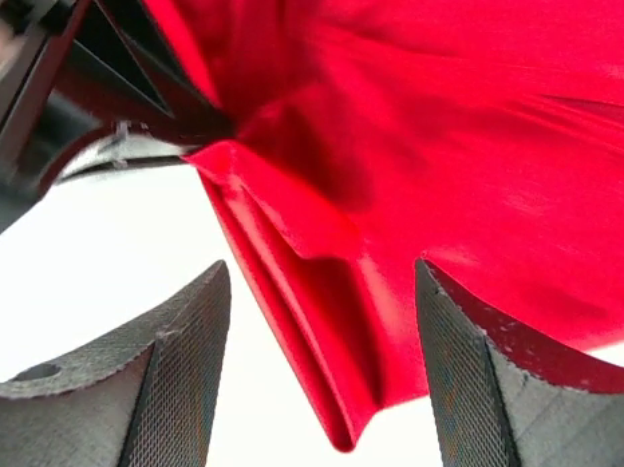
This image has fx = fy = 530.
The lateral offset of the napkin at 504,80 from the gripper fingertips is 2 inches to the right.
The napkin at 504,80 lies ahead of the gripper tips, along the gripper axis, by 2 inches.
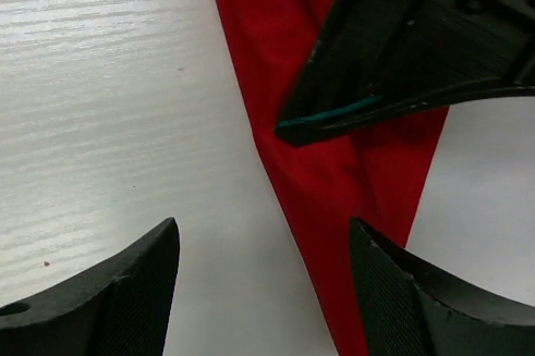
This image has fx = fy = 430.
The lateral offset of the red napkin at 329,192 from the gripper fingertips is 1 inch to the right.
